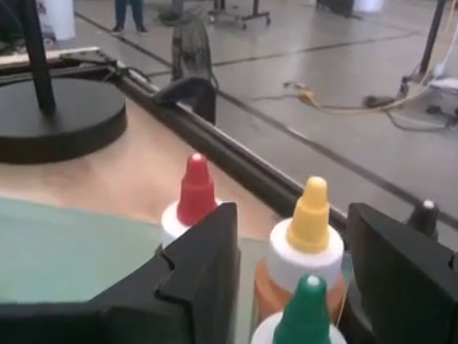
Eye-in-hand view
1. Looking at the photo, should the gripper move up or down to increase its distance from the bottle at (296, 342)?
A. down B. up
B
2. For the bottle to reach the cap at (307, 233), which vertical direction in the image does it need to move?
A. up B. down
A
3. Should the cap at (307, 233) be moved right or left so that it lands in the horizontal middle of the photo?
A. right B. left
B
